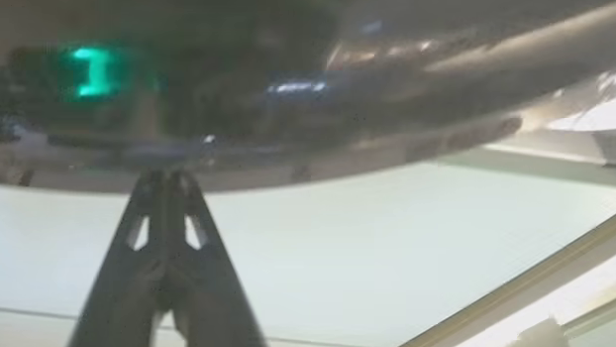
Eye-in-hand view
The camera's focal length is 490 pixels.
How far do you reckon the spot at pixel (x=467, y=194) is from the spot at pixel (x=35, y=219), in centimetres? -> 35.8
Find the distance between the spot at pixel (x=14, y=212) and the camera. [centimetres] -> 39.2
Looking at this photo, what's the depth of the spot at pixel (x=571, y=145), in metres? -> 0.401
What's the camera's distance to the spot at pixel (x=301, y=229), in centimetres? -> 42.8
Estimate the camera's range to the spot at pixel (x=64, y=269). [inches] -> 19.6
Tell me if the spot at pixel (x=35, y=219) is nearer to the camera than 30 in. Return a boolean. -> true
